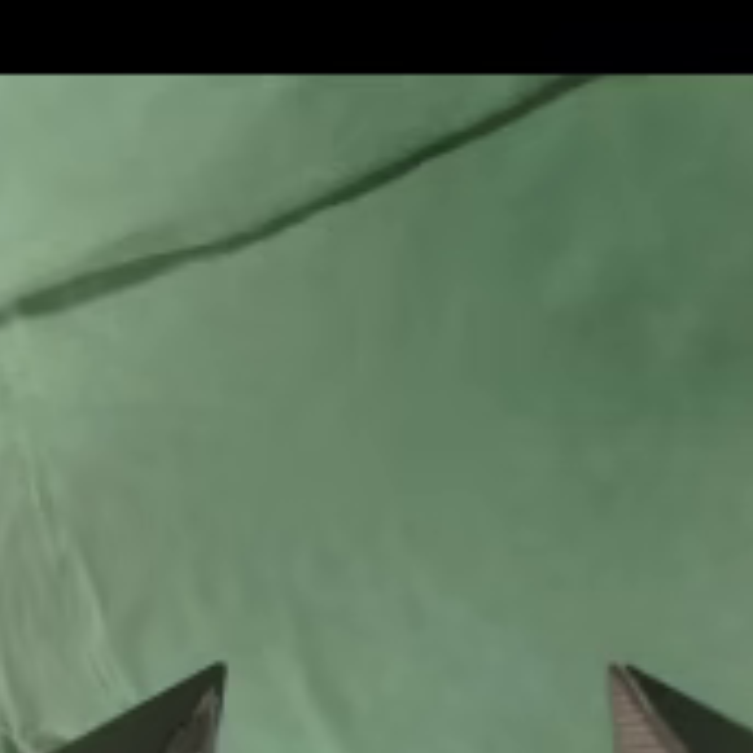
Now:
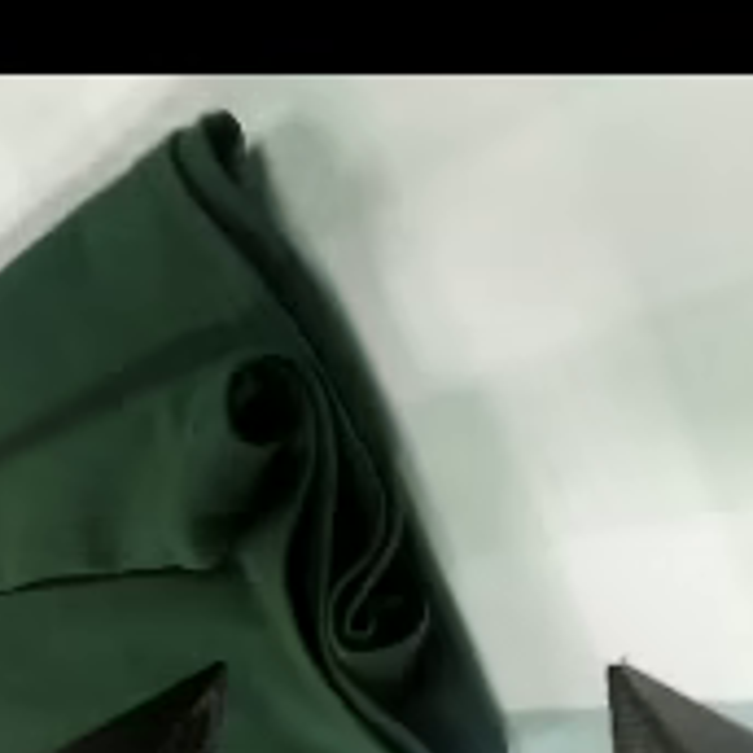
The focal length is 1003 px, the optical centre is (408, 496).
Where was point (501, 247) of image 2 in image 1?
out of view
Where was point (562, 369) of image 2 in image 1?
out of view
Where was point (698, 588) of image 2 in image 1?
out of view
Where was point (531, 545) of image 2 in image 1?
out of view
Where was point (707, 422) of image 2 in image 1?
out of view
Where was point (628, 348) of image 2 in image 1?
out of view
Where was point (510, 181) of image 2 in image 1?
out of view
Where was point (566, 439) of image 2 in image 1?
out of view
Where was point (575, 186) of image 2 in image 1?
out of view
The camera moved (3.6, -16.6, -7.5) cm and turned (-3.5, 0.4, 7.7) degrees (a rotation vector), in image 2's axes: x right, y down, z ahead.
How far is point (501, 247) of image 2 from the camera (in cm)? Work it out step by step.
Match in image 1: out of view, so can't triangulate
Depth ≈ 20.3 cm
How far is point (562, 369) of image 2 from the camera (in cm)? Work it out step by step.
Match in image 1: out of view, so can't triangulate
Depth ≈ 20.6 cm
